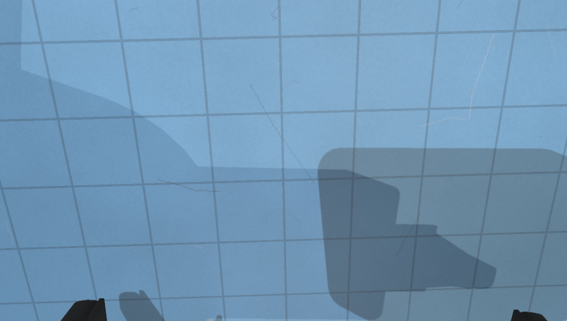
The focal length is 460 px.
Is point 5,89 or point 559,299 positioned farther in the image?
point 559,299

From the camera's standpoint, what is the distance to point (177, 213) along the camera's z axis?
5.07 inches

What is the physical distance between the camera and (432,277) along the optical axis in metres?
0.139

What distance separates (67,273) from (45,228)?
16 millimetres

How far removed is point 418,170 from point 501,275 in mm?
46

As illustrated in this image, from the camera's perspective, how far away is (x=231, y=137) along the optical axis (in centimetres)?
12.1

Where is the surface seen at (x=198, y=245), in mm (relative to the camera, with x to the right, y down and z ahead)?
(-24, 24, 133)

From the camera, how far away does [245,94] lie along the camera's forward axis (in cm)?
11.7

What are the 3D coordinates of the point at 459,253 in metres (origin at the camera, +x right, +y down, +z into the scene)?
(0.052, 0.028, 0.136)

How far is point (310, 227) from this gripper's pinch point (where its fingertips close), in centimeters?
2.4

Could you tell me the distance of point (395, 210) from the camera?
0.427 ft

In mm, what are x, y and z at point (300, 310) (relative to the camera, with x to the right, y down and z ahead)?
(5, 46, 143)

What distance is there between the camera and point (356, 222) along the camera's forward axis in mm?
131

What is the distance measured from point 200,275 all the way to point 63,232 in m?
0.041

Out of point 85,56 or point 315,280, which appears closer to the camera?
point 85,56

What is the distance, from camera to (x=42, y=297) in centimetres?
13.8

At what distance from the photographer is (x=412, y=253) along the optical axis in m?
0.136

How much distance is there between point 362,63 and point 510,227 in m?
0.066

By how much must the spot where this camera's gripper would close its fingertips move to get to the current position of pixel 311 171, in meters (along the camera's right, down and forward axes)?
(0.001, -0.038, 0.003)

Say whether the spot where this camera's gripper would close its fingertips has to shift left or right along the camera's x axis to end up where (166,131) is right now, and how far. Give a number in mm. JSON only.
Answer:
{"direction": "left", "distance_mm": 37}

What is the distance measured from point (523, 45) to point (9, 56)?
12.6 centimetres

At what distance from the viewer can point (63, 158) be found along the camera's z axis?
4.79 inches

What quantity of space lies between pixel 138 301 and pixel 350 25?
0.331 feet
